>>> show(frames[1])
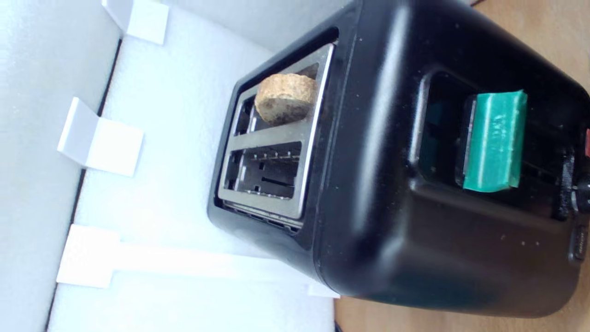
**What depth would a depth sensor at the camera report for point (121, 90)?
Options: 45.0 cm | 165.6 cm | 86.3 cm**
45.0 cm

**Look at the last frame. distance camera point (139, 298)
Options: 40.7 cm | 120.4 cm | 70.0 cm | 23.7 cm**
40.7 cm

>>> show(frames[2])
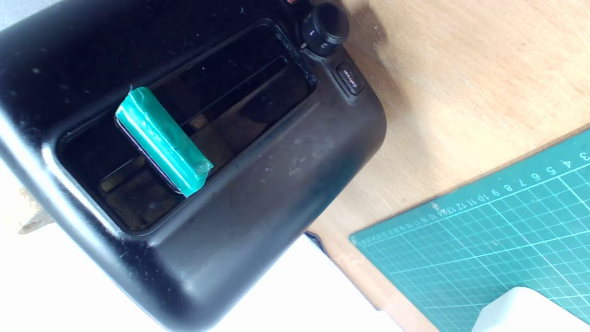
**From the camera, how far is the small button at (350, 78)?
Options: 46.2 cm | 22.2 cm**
22.2 cm

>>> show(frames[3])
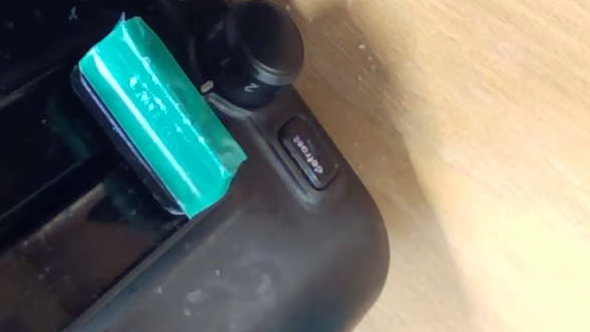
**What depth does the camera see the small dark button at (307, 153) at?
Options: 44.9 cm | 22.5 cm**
22.5 cm

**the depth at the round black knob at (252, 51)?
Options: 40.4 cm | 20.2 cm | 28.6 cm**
20.2 cm

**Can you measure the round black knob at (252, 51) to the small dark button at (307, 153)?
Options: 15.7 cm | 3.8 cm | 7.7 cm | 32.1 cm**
3.8 cm

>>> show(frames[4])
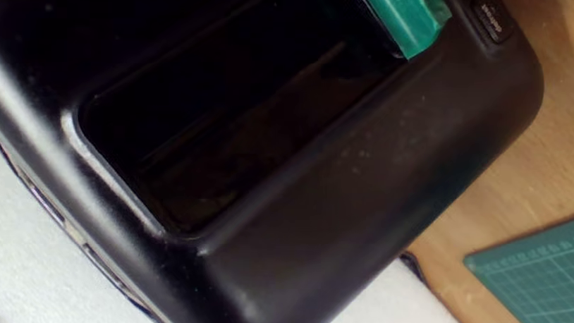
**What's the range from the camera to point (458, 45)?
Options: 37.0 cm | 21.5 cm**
21.5 cm

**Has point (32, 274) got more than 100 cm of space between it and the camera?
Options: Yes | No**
No

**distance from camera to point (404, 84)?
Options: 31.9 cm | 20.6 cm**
20.6 cm

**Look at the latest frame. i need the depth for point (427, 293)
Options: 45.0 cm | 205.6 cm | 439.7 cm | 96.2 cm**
45.0 cm

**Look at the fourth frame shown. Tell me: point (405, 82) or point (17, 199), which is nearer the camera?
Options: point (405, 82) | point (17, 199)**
point (405, 82)

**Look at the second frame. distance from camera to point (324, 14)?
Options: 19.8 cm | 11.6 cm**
19.8 cm

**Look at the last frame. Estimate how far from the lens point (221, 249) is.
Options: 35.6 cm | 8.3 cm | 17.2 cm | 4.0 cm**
17.2 cm

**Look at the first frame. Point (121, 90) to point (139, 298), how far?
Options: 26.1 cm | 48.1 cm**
26.1 cm

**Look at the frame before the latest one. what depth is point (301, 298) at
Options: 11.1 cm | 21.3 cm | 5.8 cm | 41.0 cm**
21.3 cm

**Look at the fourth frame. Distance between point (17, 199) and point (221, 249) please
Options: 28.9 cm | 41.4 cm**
41.4 cm

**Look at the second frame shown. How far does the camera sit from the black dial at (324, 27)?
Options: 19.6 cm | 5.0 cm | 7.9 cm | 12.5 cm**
19.6 cm

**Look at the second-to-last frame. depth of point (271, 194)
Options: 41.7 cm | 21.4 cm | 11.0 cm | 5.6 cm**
21.4 cm

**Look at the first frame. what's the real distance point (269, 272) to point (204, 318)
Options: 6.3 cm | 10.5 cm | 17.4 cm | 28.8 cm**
10.5 cm

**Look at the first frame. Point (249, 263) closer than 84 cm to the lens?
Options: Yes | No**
Yes

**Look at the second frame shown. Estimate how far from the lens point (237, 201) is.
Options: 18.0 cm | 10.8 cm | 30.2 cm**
18.0 cm

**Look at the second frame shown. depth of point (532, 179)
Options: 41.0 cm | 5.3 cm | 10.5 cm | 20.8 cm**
20.8 cm

